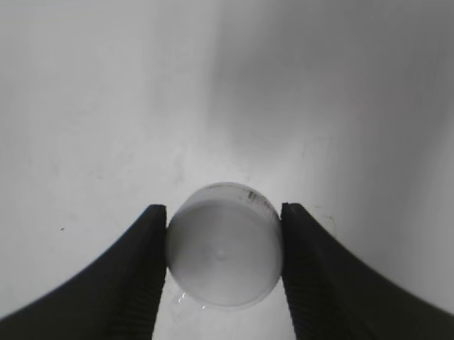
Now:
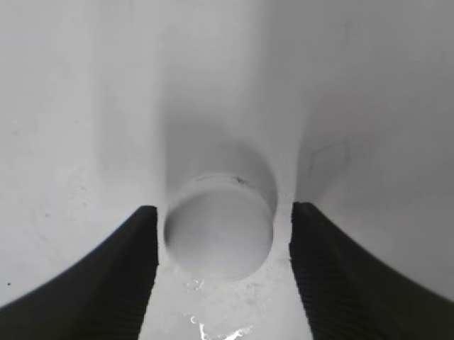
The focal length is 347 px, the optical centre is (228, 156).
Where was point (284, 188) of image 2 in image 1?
[276, 172]
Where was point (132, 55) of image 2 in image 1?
[171, 68]
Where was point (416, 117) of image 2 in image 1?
[372, 128]
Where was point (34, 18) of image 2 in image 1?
[97, 33]
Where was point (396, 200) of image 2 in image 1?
[354, 185]
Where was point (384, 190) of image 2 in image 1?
[347, 177]
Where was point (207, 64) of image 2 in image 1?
[226, 79]
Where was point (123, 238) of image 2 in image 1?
on the gripper
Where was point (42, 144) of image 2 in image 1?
[95, 128]
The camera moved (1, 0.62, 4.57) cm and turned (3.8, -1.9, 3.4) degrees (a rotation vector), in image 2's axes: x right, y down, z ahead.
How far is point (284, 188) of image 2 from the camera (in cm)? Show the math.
In image 1: (276, 172)
Lens distortion: small
Corrected for the turn = (276, 172) rotated by (-3.8, 1.9, -3.4) degrees = (290, 192)
Parallax in x = 290 - 284 = 6 px, too small to triangulate
Estimated depth ≈ 12.7 cm
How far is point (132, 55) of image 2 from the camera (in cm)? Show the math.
In image 1: (171, 68)
Lens distortion: small
Corrected for the turn = (171, 68) rotated by (-3.8, 1.9, -3.4) degrees = (179, 96)
Parallax in x = 179 - 132 = 47 px
Pixels from centre = 179 - 228 = -49 px
Depth = (focal length × move right - pixels from centre × move ahead) / parallax = (347 × 1 - (-49) × 4.57) / 47 = (347 - (-223.93)) / 47 = 570.93 / 47 = 12.1 cm
